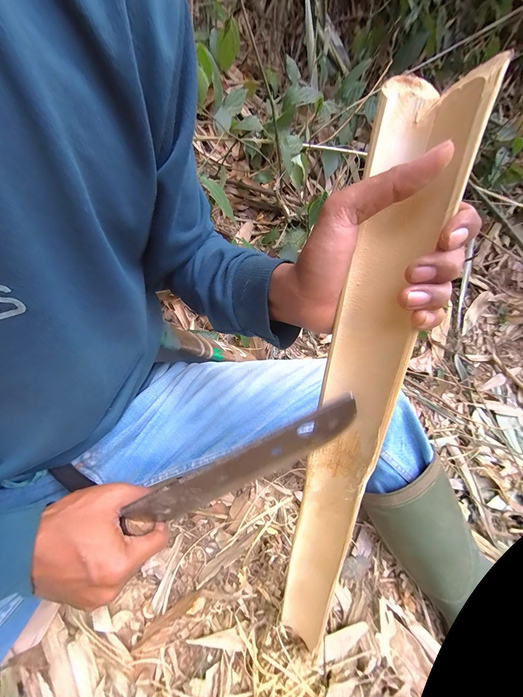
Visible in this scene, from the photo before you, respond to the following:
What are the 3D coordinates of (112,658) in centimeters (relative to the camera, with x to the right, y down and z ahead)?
(-18.2, 37.9, 31.1)

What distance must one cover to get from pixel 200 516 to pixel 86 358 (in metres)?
0.322

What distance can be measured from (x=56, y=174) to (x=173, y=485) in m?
0.227

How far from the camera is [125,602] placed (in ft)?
1.114

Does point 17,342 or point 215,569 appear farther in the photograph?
point 215,569

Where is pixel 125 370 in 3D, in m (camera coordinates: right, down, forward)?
(-0.148, 0.024, 0.278)

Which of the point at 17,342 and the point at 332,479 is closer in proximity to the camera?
the point at 17,342

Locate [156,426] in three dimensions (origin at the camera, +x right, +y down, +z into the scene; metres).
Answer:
(-0.144, 0.107, 0.349)

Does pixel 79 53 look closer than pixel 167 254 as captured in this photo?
Yes

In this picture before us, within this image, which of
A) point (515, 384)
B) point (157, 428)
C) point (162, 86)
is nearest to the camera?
point (162, 86)

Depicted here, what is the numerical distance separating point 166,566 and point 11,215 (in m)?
0.448

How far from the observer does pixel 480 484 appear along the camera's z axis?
1.803 ft

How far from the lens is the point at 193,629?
32.7cm

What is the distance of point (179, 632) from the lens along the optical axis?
32.9cm

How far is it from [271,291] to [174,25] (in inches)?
7.14

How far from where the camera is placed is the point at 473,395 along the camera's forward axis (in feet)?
2.258

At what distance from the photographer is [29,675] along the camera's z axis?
294 millimetres

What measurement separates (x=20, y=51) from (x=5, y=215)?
0.250ft

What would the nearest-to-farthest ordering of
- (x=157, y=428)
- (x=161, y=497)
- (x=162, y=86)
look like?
(x=162, y=86) → (x=161, y=497) → (x=157, y=428)

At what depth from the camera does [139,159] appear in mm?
189

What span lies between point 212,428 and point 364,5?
5.999 ft

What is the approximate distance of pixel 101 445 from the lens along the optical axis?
0.990 feet

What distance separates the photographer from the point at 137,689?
29.8 centimetres
